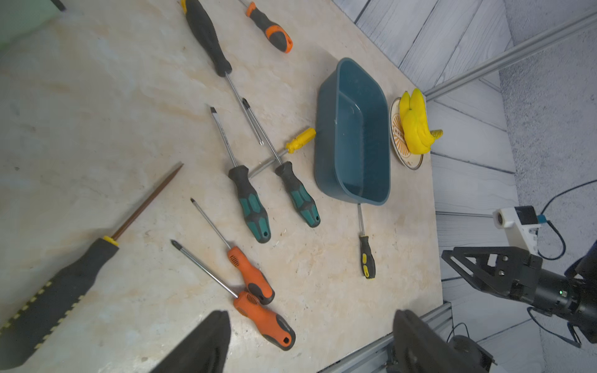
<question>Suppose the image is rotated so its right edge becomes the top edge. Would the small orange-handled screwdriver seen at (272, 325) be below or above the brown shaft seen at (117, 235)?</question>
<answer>above</answer>
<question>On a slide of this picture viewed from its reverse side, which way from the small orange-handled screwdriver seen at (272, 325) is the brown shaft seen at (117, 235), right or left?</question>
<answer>right</answer>
